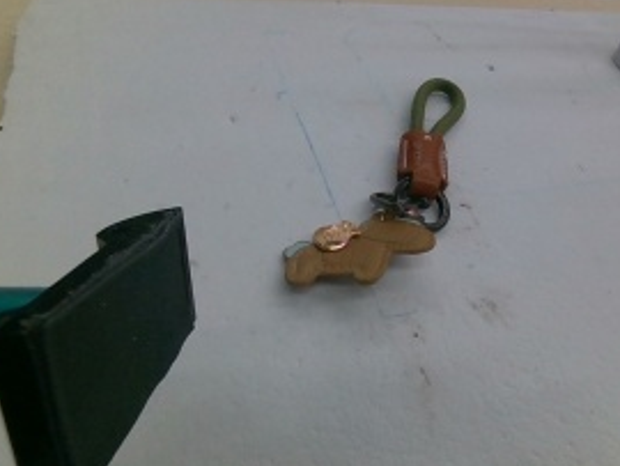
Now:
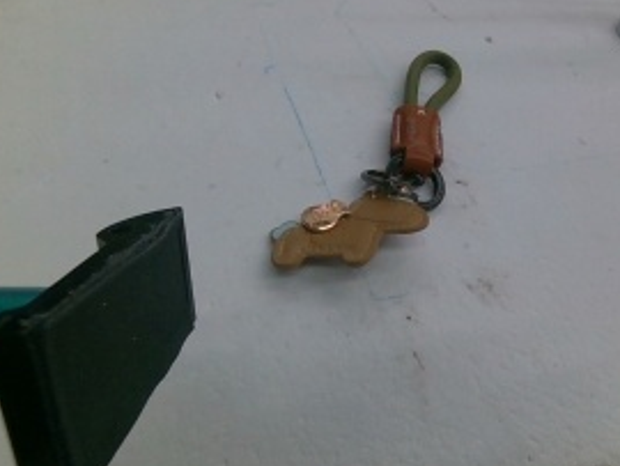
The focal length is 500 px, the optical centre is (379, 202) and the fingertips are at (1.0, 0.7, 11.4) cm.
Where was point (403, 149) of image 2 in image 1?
[410, 173]
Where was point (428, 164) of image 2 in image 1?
[434, 187]
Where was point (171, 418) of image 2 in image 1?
[188, 428]
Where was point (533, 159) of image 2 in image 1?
[535, 184]
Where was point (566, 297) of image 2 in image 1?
[566, 317]
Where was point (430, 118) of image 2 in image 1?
[436, 143]
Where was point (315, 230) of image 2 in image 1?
[326, 250]
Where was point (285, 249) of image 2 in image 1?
[298, 267]
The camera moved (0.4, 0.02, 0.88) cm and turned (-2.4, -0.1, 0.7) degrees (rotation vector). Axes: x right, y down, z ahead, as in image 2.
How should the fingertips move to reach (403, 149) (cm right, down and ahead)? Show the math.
Same point in image 1: (410, 173)
Lens distortion: small
With the camera's turn undone = (410, 173) rotated by (2.4, 0.1, -0.7) degrees = (410, 152)
Shift in x = 410 − 403 = 7 px, too small to triangulate
Depth ≈ 21.5 cm
Right of the camera = (x − centre x) × depth ÷ focal length = (403 − 379) × 21.5 ÷ 500 = 1.0 cm
Down from the camera = (y − centre y) × depth ÷ focal length = (149 − 202) × 21.5 ÷ 500 = -2.3 cm
From the fingertips = (right, down, depth) − fingertips = (1.0, -2.3, 21.5) − (1.0, 0.7, 11.4) = (0.0, -3.0, 10.1) cm
Is that point where the fingertips would close? no
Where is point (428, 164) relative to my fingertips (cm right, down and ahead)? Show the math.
Same point in image 1: (434, 187)
Lens distortion: small
With the camera's turn undone = (434, 187) rotated by (2.4, 0.1, -0.7) degrees = (435, 165)
Shift in x = 435 − 428 = 7 px, too small to triangulate
Depth ≈ 21.4 cm
Right of the camera = (x − centre x) × depth ÷ focal length = (428 − 379) × 21.4 ÷ 500 = 2.1 cm
Down from the camera = (y − centre y) × depth ÷ focal length = (164 − 202) × 21.4 ÷ 500 = -1.6 cm
From the fingertips = (right, down, depth) − fingertips = (2.1, -1.6, 21.4) − (1.0, 0.7, 11.4) = (1.1, -2.3, 10.0) cm
Is that point where the fingertips would close? no
